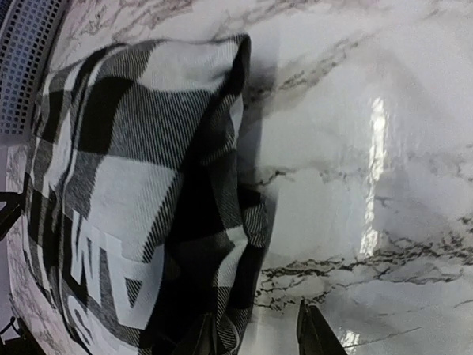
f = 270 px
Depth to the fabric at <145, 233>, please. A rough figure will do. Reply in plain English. Its depth is about 9 cm.
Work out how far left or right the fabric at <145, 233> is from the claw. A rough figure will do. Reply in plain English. For the fabric at <145, 233>: 4 cm left.
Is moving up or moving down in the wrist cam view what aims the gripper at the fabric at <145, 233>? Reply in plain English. Shift up, then it points at the fabric at <145, 233>.
